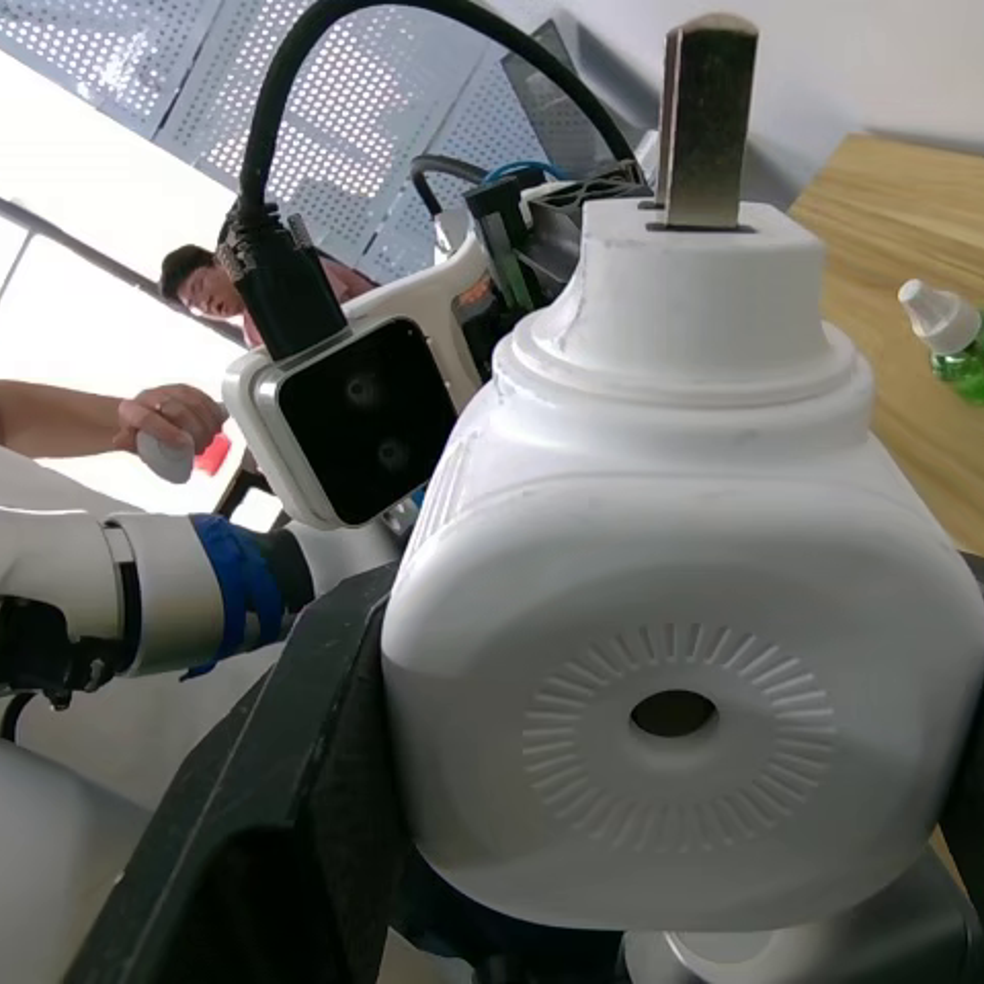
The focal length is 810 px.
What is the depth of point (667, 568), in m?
0.066
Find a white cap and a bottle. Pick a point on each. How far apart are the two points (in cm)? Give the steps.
White cap: pixel (946, 318), depth ≈ 39.2 cm
Bottle: pixel (982, 357), depth ≈ 39.9 cm
Gap in the image plane ≈ 2.8 cm
Depth gap = 39.9 - 39.2 = 0.7 cm
Distance = sqrt(gap in the image plane^2 + depth gap^2) = sqrt(2.8^2 + 0.7^2) = 2.9 cm
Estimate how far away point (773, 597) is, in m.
0.068
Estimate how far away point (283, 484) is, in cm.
19.7
